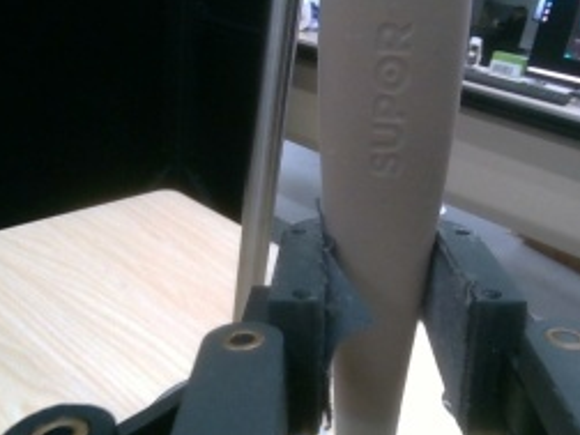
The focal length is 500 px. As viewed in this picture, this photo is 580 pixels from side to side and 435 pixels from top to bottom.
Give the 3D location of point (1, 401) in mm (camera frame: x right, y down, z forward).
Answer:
(-223, 143, 402)

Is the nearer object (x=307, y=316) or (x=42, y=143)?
(x=307, y=316)

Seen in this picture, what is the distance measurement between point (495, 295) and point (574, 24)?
5.950 ft

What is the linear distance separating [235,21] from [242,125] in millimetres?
300

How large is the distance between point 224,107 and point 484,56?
1.007 m

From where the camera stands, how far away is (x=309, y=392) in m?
0.079

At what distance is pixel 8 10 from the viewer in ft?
3.624

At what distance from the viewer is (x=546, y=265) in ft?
6.395

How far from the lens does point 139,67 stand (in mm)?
1363

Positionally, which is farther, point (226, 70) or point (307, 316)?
point (226, 70)

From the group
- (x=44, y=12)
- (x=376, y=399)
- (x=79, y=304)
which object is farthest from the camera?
(x=44, y=12)

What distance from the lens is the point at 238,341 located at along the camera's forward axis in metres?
0.072

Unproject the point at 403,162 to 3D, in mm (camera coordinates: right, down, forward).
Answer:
(20, -10, 85)

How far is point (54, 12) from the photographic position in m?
1.167

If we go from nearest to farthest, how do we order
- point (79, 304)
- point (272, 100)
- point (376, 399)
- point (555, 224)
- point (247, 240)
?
point (376, 399), point (272, 100), point (247, 240), point (79, 304), point (555, 224)

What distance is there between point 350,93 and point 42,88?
1.312 metres

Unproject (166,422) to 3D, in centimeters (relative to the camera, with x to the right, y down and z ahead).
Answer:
(-1.7, 2.8, 6.9)

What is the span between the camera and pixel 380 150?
0.279 ft

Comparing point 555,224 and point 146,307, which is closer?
point 146,307

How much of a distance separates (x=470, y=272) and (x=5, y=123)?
1.332 meters

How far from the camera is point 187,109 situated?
1.474 meters

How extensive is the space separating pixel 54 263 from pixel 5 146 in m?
0.801

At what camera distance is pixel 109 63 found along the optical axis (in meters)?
1.306
